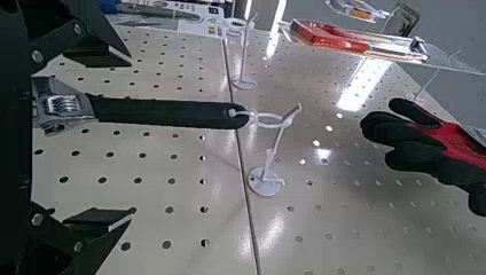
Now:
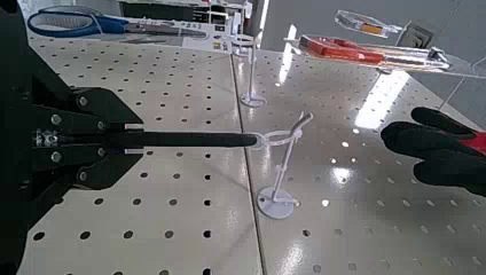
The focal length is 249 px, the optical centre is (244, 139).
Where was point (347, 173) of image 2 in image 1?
[330, 155]
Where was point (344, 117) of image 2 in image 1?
[329, 101]
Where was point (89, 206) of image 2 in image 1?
[94, 186]
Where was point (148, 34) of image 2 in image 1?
[142, 16]
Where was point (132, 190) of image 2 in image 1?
[132, 170]
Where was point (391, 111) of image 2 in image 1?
[373, 97]
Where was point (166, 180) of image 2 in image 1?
[164, 160]
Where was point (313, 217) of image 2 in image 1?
[297, 194]
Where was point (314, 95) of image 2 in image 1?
[302, 79]
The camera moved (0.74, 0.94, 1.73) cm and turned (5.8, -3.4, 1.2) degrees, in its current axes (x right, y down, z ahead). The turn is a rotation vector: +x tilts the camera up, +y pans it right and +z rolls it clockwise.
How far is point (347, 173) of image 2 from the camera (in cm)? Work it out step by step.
Match in image 1: (330, 155)
Lens distortion: small
Without the rotation = (330, 155) rotated by (-5.8, 3.4, -1.2) degrees = (349, 179)
Parallax in y = 179 - 173 = 6 px, too small to triangulate
Depth by eye ≈ 26.9 cm
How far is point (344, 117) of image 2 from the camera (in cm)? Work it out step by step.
Match in image 1: (329, 101)
Lens distortion: small
Without the rotation = (329, 101) rotated by (-5.8, 3.4, -1.2) degrees = (344, 124)
Parallax in y = 124 - 117 = 7 px, too small to triangulate
Depth by eye ≈ 35.8 cm
